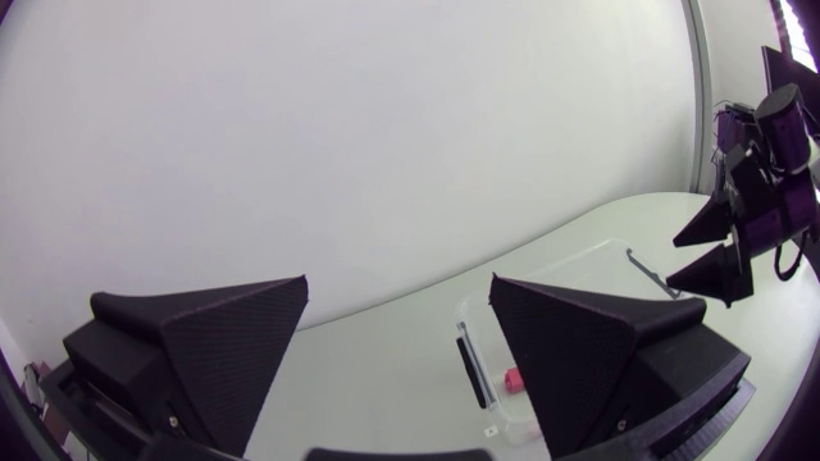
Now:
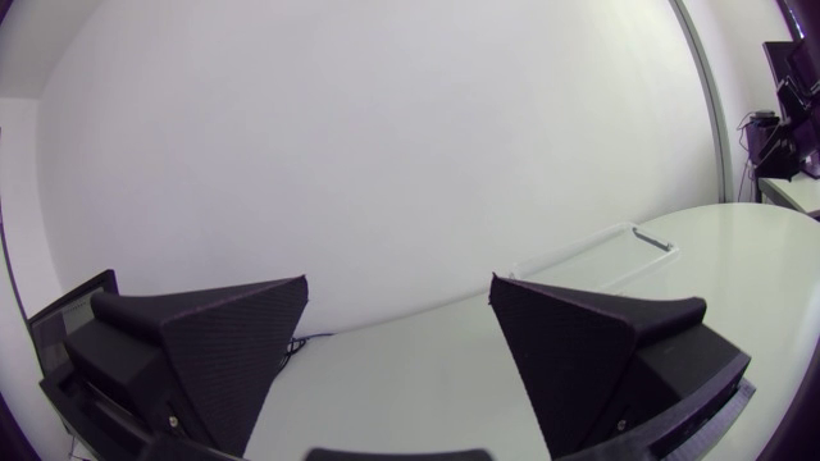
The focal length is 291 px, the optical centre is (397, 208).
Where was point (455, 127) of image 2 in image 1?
[378, 76]
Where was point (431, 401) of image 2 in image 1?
out of view
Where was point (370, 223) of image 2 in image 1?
[261, 215]
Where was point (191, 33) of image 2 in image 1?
out of view
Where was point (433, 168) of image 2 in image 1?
[344, 136]
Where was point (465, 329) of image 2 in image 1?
[395, 352]
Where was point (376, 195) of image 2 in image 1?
[265, 177]
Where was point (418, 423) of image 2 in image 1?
out of view
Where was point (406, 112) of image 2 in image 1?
[307, 55]
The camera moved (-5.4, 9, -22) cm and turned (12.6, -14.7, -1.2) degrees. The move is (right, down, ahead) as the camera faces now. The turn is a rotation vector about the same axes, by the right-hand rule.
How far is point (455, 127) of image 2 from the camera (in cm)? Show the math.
Match in image 1: (378, 76)
Lens distortion: too large to triangulate
Depth by eye ≈ 73.9 cm
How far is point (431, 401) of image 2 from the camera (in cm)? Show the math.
Match in image 1: out of view, so can't triangulate
Depth by eye ≈ 44.4 cm
